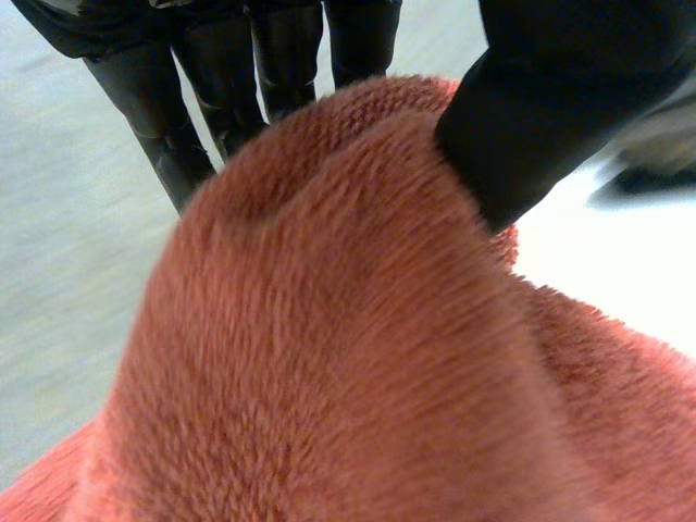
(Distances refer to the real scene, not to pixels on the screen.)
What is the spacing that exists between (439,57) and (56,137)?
625 millimetres

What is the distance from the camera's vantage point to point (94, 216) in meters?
0.50

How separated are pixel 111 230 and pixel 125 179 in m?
0.06

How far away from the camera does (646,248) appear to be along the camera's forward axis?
44.3 centimetres

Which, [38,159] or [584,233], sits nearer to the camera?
[38,159]

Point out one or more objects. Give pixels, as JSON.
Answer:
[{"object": "orange cloth", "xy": [348, 360]}]

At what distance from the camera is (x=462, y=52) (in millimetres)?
804

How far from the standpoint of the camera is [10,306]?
0.46 m

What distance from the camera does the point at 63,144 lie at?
489mm

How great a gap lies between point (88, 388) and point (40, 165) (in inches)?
10.21

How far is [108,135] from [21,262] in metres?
0.17

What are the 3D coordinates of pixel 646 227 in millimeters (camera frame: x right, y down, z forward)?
(341, -42, 485)

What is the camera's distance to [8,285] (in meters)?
0.46

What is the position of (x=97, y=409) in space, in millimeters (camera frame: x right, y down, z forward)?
(-290, 167, 488)

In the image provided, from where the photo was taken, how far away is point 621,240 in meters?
0.49

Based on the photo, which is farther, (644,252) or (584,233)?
(584,233)

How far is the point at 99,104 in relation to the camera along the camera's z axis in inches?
20.05
